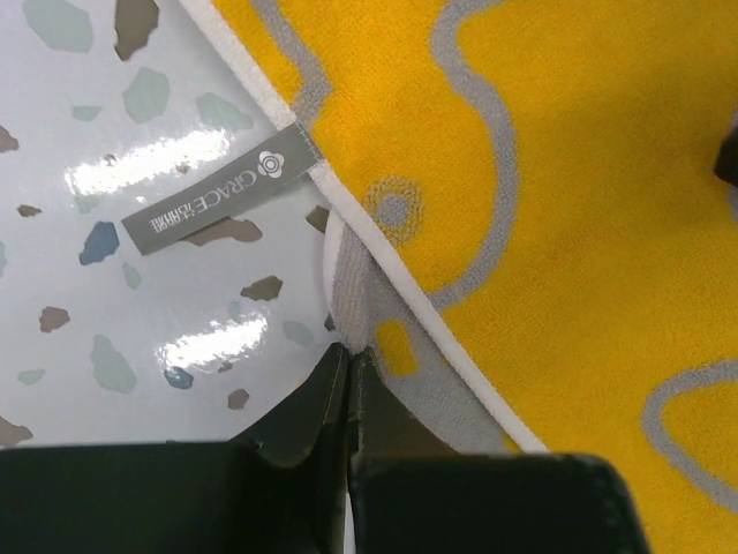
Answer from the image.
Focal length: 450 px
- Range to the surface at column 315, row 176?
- 133 millimetres
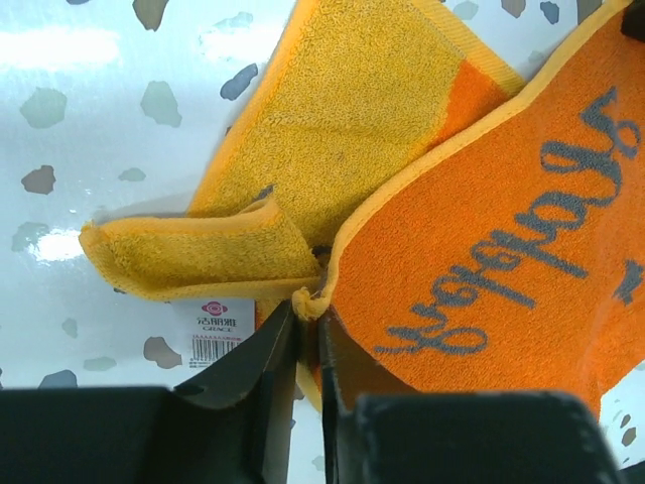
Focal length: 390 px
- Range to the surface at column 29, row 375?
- 149 millimetres
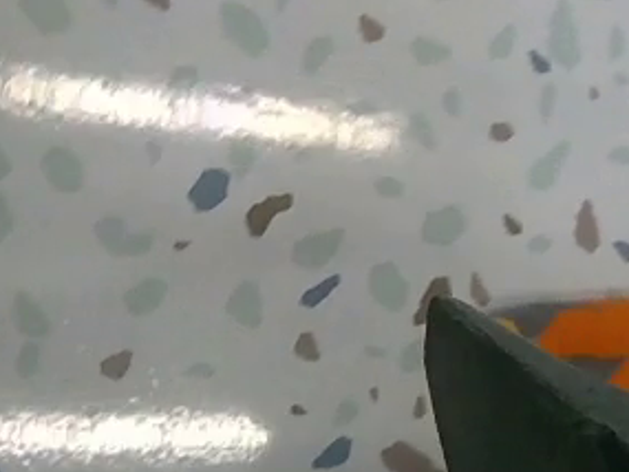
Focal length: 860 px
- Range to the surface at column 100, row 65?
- 263 millimetres
